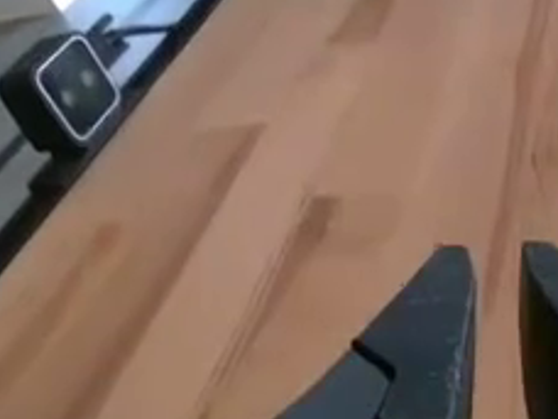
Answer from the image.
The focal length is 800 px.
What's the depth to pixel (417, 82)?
0.382 m
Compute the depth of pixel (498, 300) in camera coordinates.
0.263 m
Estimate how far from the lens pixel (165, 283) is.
0.336 m
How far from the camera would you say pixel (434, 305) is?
0.084 m
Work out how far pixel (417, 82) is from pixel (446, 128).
0.045 m
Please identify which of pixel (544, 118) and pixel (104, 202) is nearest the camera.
Pixel (544, 118)
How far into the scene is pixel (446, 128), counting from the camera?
0.346 m
